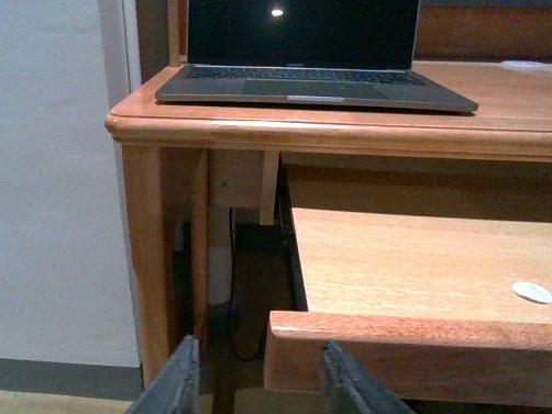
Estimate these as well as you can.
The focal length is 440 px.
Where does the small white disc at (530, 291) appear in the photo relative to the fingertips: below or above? above
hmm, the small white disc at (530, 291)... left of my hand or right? right
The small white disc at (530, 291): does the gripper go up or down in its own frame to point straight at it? down
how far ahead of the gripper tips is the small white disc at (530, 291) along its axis 6.7 inches
